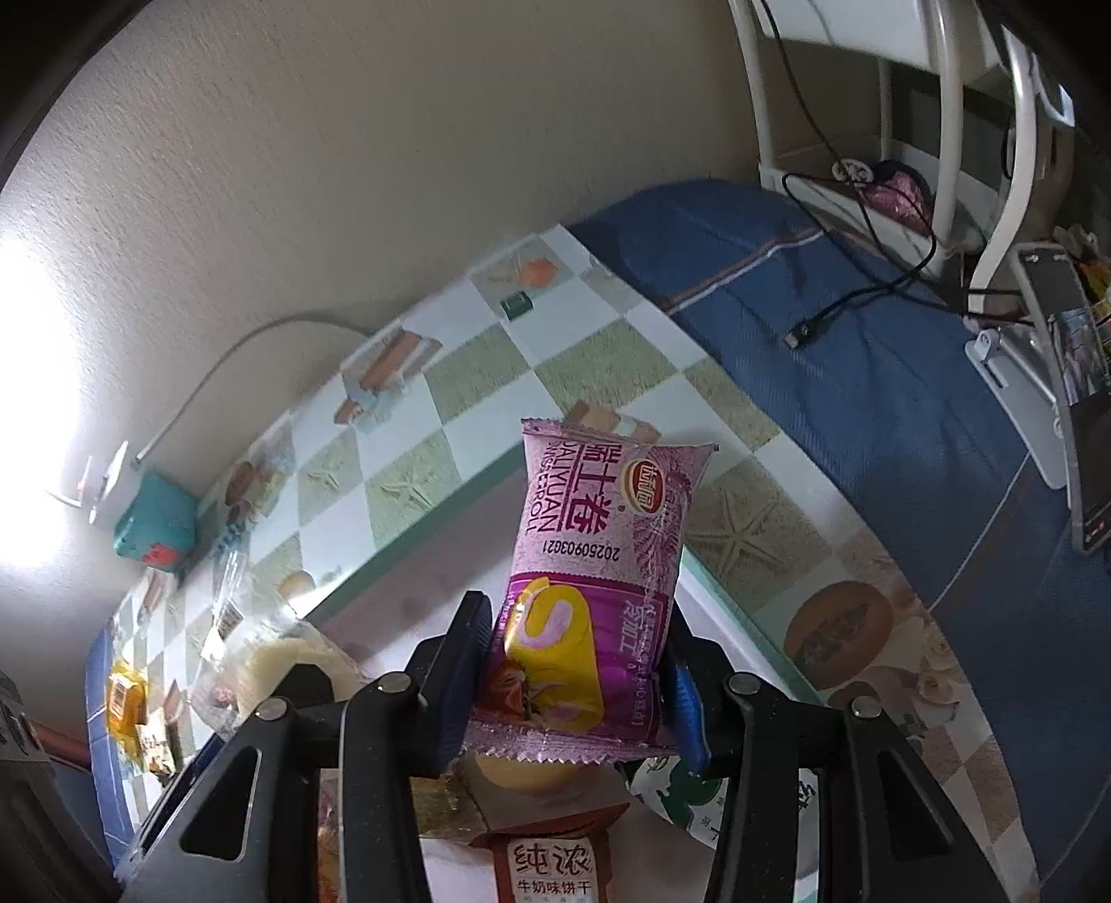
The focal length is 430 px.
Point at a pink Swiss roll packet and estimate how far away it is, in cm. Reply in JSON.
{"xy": [598, 556], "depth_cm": 10.2}
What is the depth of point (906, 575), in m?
0.138
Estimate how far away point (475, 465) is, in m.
0.235
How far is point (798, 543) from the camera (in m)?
0.163
